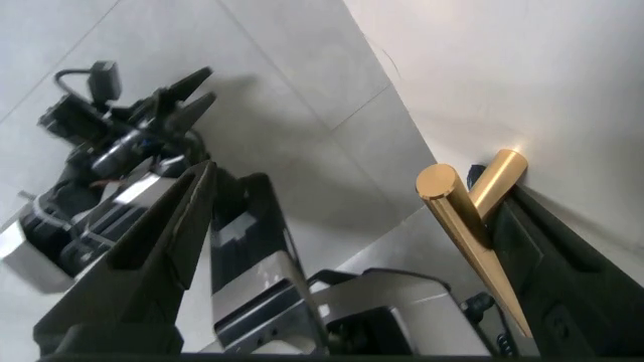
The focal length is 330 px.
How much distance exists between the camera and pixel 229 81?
1.926ft

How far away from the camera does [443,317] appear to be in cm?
46.5

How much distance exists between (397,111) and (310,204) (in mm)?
297

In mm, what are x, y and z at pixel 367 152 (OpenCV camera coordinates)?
(105, -61, 724)

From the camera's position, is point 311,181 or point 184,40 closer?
point 184,40

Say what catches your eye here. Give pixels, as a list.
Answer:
- white cabinet door (523,60)

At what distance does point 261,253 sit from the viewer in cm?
47.1

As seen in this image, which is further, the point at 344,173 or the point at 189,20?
the point at 344,173

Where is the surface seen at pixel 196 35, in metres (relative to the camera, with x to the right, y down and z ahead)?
(-0.204, -0.240, 0.542)

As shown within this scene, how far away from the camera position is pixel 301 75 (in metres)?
0.607

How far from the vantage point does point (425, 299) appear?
1.592ft

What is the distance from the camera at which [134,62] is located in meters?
0.551

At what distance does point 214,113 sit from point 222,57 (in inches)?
4.09

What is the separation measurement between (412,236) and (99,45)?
785mm

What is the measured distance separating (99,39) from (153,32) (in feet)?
0.285

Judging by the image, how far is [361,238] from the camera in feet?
2.954

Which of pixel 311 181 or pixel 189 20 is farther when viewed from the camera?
pixel 311 181

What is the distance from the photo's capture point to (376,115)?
665mm
